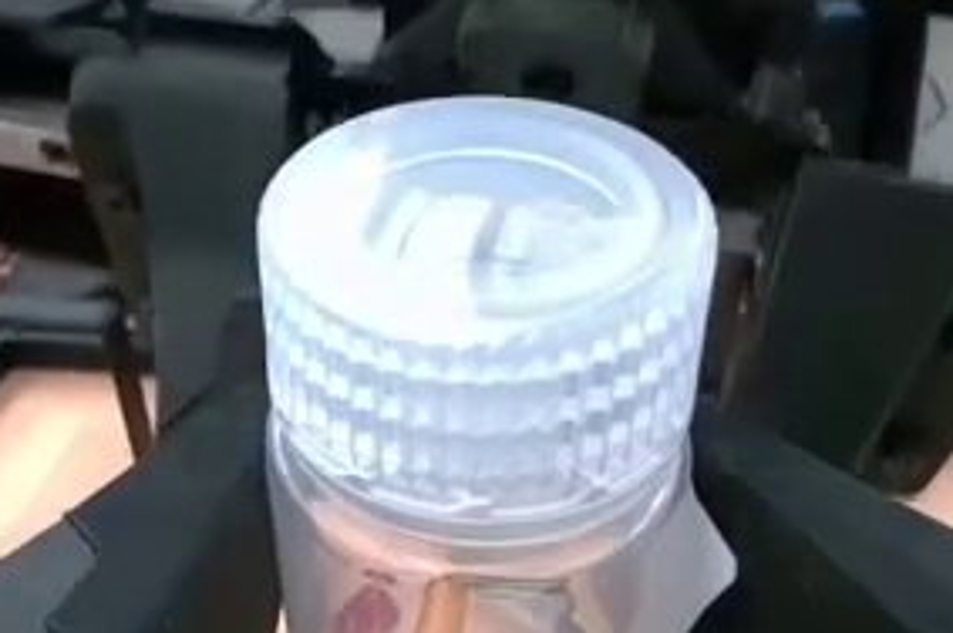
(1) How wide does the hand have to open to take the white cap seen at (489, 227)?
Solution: 3.1 cm.
